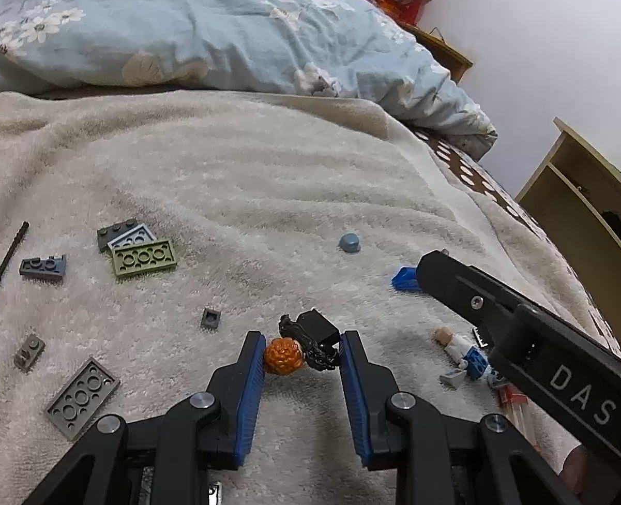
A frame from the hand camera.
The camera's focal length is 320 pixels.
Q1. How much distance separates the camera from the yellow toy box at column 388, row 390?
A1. Not found

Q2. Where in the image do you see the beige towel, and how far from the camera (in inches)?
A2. column 216, row 180, 8.1 inches

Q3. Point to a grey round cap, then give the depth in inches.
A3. column 349, row 241, 8.0 inches

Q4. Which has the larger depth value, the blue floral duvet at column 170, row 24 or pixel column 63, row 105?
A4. The blue floral duvet at column 170, row 24

